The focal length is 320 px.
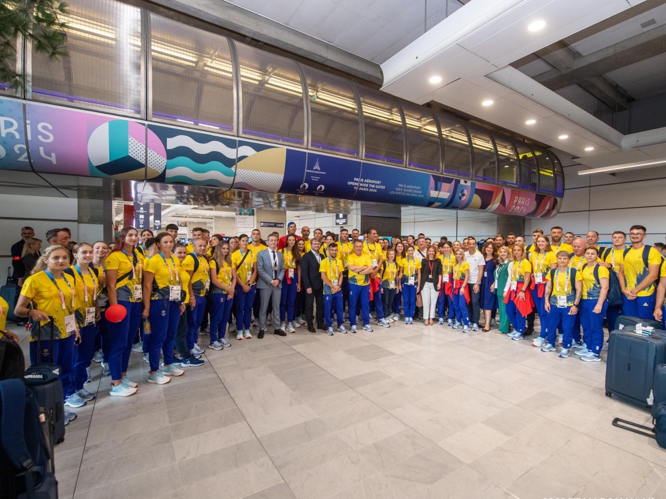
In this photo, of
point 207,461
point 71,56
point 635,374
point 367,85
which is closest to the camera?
point 207,461

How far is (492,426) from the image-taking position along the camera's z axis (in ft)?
10.1

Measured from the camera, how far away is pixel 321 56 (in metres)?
7.51

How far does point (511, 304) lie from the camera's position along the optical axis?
21.0 ft

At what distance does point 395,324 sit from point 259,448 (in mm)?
5008

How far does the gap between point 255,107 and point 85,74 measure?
2378 millimetres

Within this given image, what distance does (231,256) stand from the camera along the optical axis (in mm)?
6107

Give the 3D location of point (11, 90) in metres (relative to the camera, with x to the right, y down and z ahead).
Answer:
(-4.04, -2.01, 4.36)

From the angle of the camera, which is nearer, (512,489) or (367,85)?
(512,489)

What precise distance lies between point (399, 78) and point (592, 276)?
4.87m

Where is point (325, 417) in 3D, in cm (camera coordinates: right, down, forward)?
(-7, 174, 331)

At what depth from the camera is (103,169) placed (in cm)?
485

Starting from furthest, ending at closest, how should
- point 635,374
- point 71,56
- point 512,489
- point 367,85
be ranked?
point 367,85 → point 71,56 → point 635,374 → point 512,489

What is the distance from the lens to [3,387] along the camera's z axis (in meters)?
1.51

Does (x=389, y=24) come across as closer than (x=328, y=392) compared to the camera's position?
No

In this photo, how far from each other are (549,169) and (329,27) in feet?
29.9

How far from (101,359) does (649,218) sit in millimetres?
15429

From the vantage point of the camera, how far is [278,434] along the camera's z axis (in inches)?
120

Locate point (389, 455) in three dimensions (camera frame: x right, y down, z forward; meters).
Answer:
(0.49, 1.75, 2.69)

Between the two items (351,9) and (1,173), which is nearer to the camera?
(1,173)

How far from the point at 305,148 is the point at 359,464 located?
5.33m

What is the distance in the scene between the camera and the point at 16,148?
4.38m

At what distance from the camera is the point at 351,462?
103 inches
